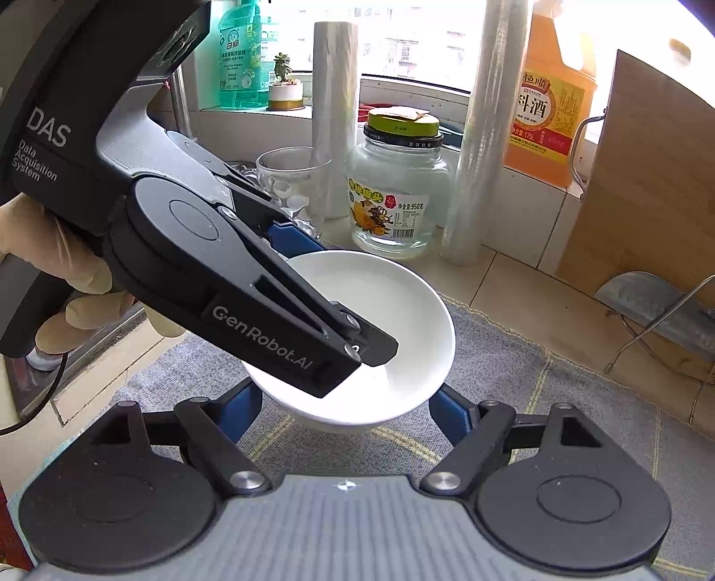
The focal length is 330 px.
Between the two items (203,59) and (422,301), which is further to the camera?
(203,59)

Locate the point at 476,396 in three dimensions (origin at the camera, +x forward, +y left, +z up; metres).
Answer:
(0.229, -0.098, -0.067)

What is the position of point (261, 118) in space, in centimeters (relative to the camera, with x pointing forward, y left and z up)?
(47.6, 13.9, 31.1)

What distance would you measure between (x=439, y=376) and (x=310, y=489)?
0.092m

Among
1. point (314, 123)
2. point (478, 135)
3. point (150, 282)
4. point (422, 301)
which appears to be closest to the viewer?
point (150, 282)

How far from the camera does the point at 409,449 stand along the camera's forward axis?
199 millimetres

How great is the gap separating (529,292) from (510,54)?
248mm

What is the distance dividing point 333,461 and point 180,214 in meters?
0.172

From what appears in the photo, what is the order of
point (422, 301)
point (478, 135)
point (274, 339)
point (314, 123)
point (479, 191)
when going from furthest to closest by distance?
1. point (314, 123)
2. point (479, 191)
3. point (478, 135)
4. point (422, 301)
5. point (274, 339)

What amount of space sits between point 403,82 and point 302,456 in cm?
51.7

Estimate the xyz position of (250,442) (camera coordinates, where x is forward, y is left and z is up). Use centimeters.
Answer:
(20.1, 6.2, -9.0)

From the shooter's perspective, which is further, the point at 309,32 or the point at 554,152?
the point at 309,32

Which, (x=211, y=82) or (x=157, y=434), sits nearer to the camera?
(x=157, y=434)

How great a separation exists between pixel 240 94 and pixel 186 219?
1.907 feet

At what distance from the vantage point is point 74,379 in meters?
0.220

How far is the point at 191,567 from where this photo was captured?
0.031m

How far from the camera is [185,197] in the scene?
3.32 inches

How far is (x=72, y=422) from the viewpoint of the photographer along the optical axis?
191 millimetres

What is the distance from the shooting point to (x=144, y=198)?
6.5 cm

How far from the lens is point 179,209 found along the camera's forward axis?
3.01 inches

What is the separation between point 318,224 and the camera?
1.161 feet

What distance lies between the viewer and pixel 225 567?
3.2 cm

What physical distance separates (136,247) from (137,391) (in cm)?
19.9
